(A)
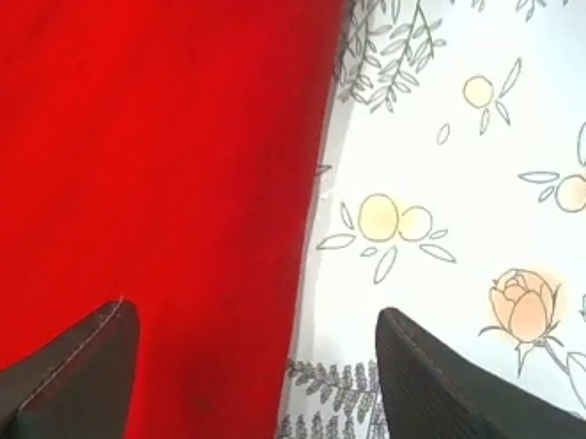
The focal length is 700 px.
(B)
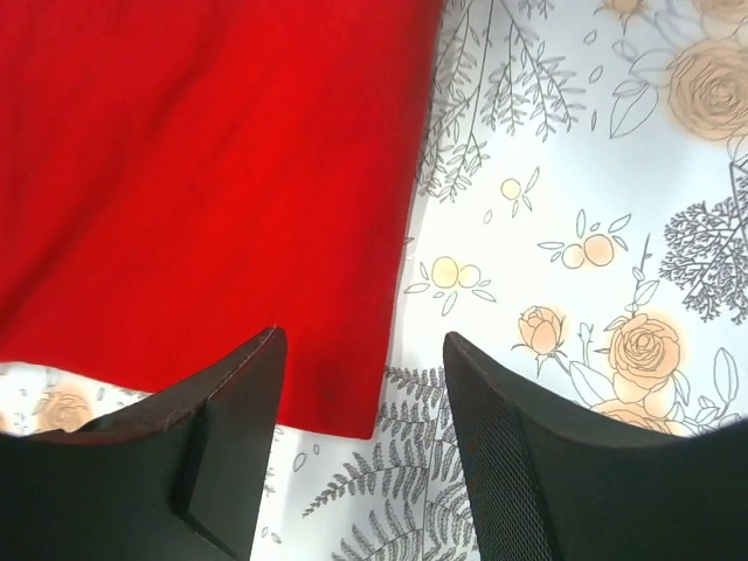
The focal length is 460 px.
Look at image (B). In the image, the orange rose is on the right.
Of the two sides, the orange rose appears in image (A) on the right.
